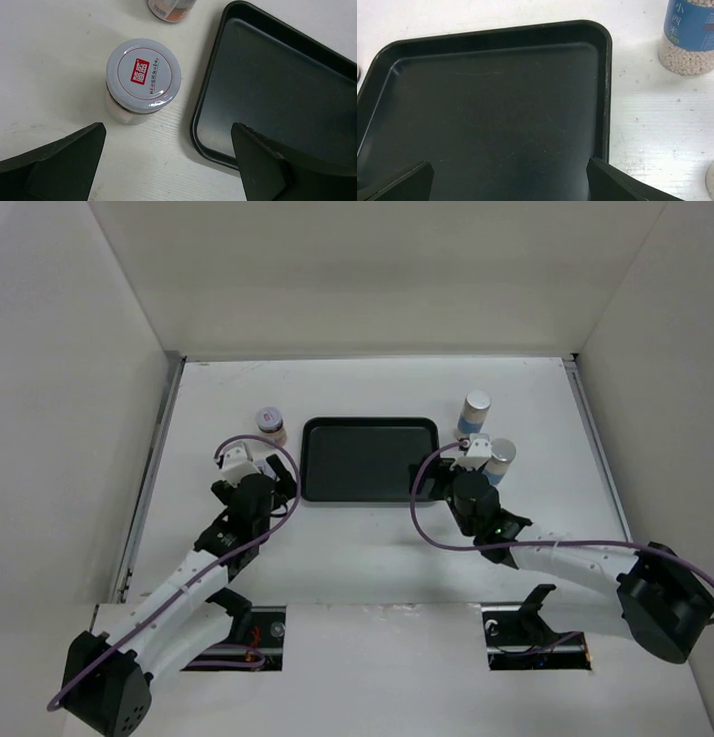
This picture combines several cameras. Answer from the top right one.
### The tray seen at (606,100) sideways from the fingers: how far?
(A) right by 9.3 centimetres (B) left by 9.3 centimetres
(A) right by 9.3 centimetres

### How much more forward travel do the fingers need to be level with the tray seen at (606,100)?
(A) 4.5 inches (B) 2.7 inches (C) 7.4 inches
(A) 4.5 inches

